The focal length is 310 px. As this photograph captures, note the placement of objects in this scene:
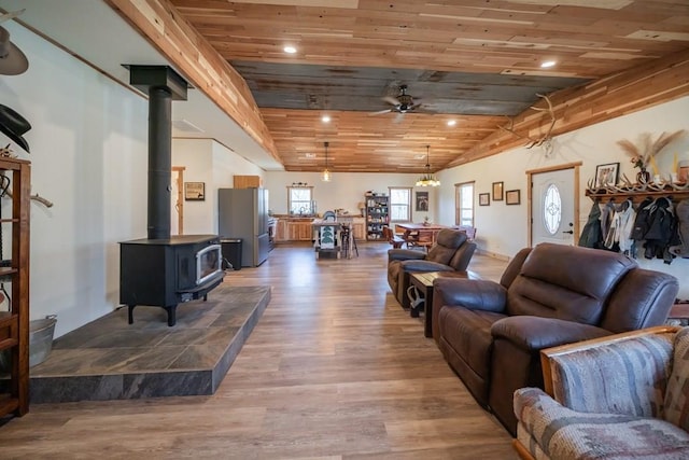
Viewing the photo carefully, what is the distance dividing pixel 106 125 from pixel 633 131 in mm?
6425

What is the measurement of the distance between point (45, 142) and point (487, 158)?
27.0 feet

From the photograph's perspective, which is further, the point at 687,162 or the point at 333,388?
the point at 687,162

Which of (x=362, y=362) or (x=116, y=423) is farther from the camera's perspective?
(x=362, y=362)

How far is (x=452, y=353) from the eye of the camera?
2.24 metres

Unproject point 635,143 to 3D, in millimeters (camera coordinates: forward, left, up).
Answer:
(4133, -3942, 1166)

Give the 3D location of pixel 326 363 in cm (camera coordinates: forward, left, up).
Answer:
(244, 14, -107)

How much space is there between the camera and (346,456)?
1.53 metres

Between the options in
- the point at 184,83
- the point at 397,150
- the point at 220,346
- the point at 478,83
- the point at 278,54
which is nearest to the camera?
the point at 220,346

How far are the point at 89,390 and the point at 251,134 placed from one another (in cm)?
448

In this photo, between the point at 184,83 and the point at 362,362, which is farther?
the point at 184,83

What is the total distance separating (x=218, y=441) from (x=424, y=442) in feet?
3.62

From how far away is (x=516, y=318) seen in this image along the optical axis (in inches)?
66.3

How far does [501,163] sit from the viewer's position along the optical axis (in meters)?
7.27

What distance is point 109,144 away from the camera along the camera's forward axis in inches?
121

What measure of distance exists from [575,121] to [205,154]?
21.1ft

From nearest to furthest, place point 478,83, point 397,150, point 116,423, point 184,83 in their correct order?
point 116,423
point 184,83
point 478,83
point 397,150

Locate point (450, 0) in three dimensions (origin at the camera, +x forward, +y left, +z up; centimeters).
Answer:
(278, -97, 209)

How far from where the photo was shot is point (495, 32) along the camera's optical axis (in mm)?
3316

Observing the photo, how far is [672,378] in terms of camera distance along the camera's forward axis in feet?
3.99

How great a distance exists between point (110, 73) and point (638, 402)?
4.50 meters

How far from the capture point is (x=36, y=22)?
2.19 meters

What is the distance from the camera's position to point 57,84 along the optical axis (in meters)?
2.53
